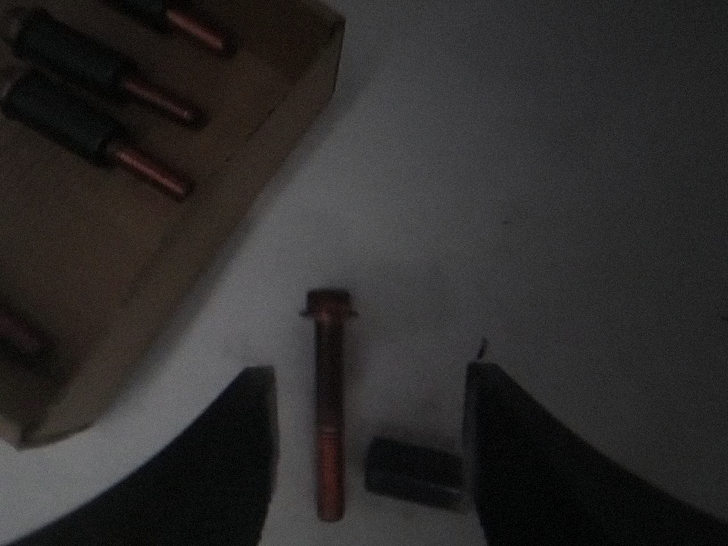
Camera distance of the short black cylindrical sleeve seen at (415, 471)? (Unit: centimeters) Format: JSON {"estimate_cm": 19.4}
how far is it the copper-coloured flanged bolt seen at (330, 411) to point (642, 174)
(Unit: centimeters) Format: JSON {"estimate_cm": 18.1}
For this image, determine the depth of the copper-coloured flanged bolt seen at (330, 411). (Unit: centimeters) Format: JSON {"estimate_cm": 19.6}
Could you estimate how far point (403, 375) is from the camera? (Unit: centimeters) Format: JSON {"estimate_cm": 21.8}
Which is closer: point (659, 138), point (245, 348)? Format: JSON {"estimate": "point (245, 348)"}
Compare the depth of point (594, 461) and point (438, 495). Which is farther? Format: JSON {"estimate": "point (438, 495)"}
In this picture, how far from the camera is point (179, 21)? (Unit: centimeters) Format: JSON {"estimate_cm": 22.4}
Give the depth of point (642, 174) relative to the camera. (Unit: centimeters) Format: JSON {"estimate_cm": 26.3}
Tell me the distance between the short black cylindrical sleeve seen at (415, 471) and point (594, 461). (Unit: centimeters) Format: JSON {"estimate_cm": 12.5}
